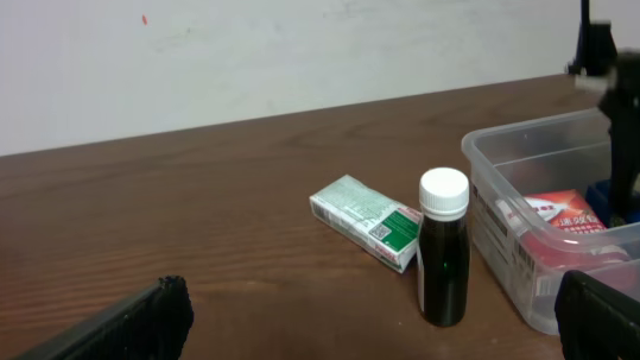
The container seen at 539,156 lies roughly 28.2 centimeters from the fingertips.
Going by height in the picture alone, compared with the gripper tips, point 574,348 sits lower.
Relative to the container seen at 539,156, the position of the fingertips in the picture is lower.
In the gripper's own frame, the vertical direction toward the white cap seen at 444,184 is down.
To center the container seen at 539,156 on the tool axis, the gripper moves 15.1 centimeters right and 7.4 centimeters down.
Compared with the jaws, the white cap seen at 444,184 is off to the right.
